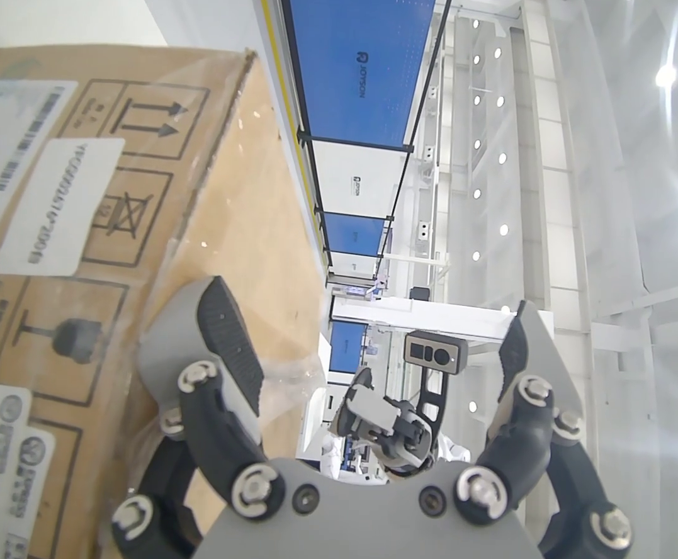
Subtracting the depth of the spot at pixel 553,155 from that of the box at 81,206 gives -4.76 m.
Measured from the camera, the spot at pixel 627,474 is 3.36 m away.
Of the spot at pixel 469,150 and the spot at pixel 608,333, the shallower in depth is the spot at pixel 608,333.
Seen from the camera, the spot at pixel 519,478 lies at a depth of 0.06 m.
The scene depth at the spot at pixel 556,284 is 4.46 m.
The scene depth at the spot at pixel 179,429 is 0.08 m.
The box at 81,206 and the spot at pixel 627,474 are 5.76 m apart.
